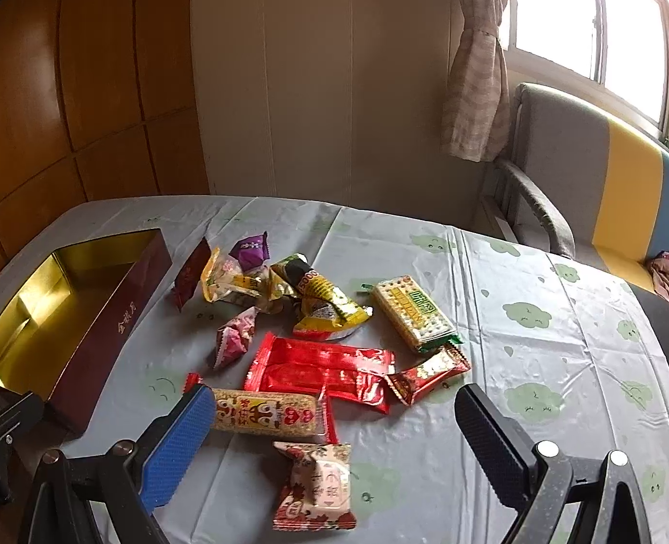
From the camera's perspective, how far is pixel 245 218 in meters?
0.457

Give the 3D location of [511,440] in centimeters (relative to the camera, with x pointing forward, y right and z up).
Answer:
(6.2, 5.0, -4.6)

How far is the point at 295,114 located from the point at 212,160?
0.544 m

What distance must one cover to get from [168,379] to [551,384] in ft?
1.209

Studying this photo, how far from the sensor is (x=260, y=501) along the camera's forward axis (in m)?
0.149

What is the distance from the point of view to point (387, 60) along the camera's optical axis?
98.0 centimetres

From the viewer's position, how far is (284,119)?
1.243m

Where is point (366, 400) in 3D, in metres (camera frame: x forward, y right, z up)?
(0.206, 0.024, -0.095)

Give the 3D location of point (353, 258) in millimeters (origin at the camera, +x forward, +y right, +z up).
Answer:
(371, 24, 18)

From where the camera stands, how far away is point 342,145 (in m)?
1.259

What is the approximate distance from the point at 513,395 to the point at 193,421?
0.847ft

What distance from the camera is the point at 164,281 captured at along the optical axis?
13.29 inches

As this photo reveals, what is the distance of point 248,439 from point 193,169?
152.7 cm

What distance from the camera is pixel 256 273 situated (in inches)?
12.21

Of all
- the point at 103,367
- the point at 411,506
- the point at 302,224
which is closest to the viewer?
the point at 411,506

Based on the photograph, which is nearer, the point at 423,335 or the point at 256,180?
the point at 423,335

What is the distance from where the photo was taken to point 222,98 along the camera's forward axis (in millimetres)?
1220

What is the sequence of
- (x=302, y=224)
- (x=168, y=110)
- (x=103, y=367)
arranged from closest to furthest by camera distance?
(x=103, y=367), (x=302, y=224), (x=168, y=110)

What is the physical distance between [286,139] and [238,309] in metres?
1.210

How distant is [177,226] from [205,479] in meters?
0.415

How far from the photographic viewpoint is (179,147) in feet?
4.008

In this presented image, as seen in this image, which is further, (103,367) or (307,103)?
(307,103)

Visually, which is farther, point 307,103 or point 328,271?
point 307,103
